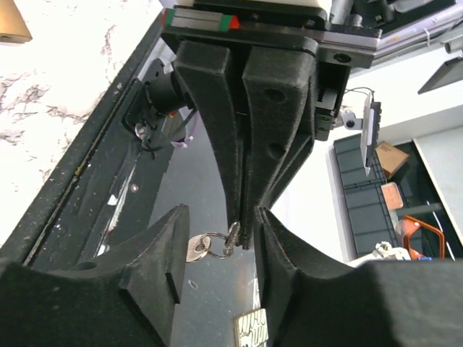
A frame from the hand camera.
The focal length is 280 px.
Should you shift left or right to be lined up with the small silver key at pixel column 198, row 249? left
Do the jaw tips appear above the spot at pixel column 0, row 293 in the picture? yes
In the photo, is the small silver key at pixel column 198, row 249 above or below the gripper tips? below
